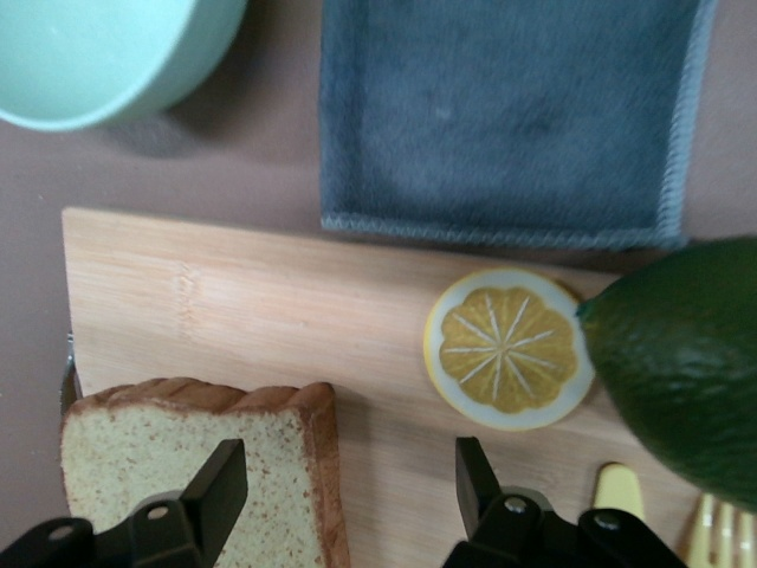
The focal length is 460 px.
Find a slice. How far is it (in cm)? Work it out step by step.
Location: (509, 363)
Edges: (486, 271), (524, 429)
Size in the image = √((524 - 486)² + (429 - 271)²) = 163 px
Actual size ≈ 5.8 cm
Depth = focal length × actual size / size in the image = 460 × 5.8 / 163 = 16.4 cm
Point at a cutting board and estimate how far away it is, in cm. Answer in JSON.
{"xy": [243, 308], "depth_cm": 19.2}
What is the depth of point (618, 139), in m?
0.146
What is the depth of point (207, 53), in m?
0.148
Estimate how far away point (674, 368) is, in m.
0.099
